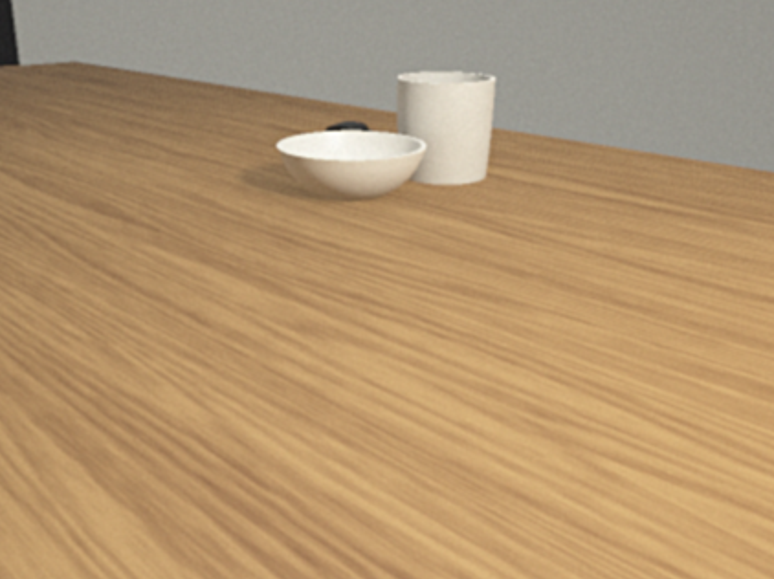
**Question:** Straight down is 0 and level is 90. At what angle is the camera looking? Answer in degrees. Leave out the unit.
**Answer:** 69

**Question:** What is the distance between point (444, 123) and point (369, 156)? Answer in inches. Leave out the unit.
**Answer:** 2.8

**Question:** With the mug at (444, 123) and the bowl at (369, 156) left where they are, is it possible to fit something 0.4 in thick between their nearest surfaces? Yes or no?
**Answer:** no

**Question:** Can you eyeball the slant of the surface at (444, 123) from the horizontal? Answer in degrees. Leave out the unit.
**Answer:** 88

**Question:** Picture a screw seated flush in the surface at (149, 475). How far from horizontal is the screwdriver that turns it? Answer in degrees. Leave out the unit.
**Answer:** 90

